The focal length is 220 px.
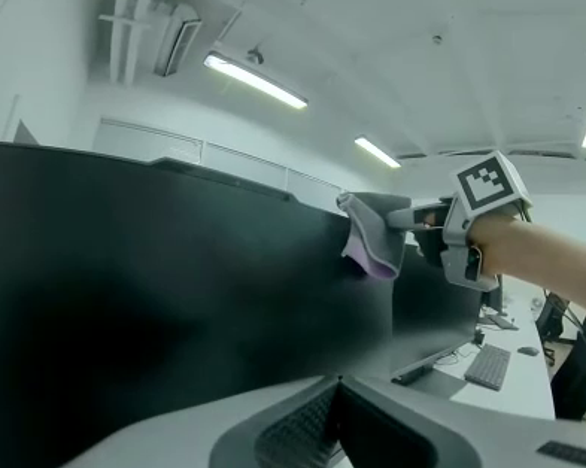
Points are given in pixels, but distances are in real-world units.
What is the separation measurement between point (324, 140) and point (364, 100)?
0.928 m

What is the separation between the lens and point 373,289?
11.62 inches

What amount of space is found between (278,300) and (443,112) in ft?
13.653

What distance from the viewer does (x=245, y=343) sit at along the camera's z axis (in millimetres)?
167

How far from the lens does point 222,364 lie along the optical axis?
0.152 m

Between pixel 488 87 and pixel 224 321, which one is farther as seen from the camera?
pixel 488 87

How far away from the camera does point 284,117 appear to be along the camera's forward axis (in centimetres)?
325.4

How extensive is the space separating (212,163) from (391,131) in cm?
330.2

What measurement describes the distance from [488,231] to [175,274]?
0.307 metres

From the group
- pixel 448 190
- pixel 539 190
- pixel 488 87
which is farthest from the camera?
pixel 448 190

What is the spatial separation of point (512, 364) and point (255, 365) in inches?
40.89

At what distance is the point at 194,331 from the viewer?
14.4 centimetres

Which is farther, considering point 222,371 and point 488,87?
point 488,87

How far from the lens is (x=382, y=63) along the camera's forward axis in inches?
95.64

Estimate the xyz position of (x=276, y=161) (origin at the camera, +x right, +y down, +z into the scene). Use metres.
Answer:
(-0.244, -1.025, 3.199)

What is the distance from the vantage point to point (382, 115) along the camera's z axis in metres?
3.526

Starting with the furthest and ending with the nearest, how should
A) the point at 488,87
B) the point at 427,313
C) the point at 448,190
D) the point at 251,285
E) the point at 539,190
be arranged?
1. the point at 448,190
2. the point at 539,190
3. the point at 488,87
4. the point at 427,313
5. the point at 251,285

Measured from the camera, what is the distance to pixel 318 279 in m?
0.229

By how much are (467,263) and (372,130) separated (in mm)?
4549

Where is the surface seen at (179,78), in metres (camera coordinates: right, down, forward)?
(-1.390, -1.858, 2.389)

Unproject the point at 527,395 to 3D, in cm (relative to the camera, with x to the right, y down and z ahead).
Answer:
(69.2, 47.9, 34.2)

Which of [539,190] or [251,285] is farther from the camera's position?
[539,190]

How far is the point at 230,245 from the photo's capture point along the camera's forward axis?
0.569 feet
